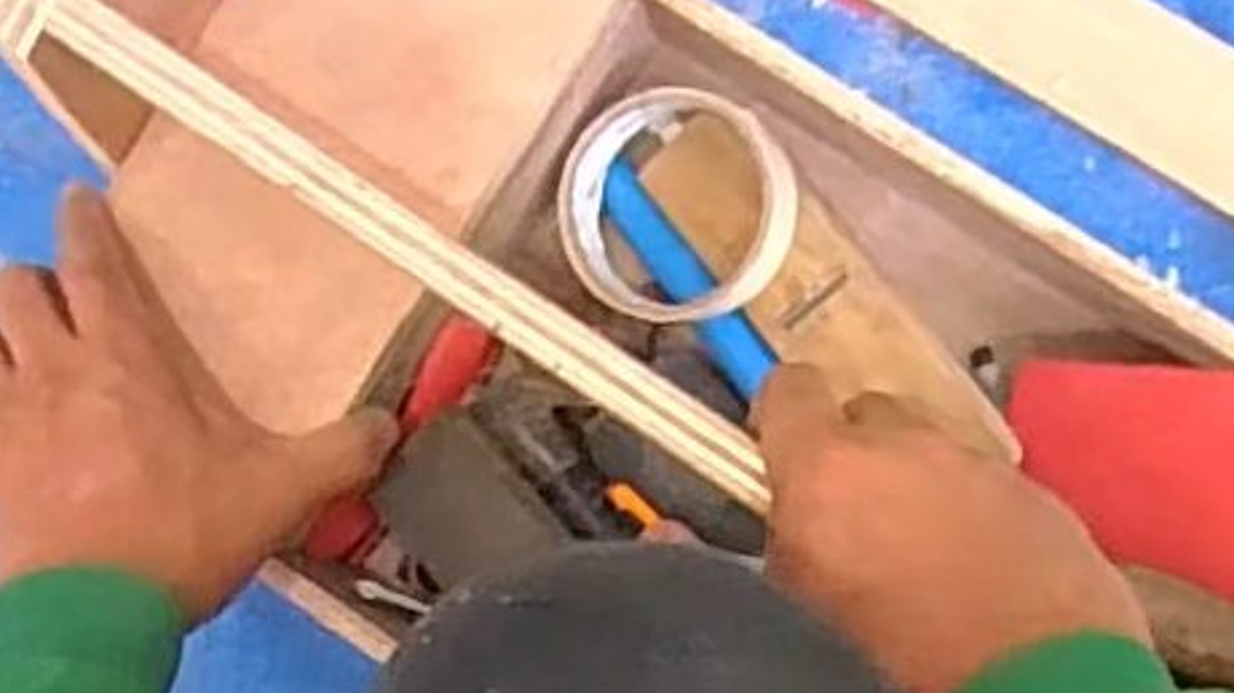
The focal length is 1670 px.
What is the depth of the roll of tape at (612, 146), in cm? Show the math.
Opposite edges: (554, 203), (799, 203)
True size ≈ 9.2 cm
Size in pixels = 799 - 554 = 245 px
Distance from the camera = focal length * true size / size in pixels = 1670 * 9.2 / 245 = 62.7 cm
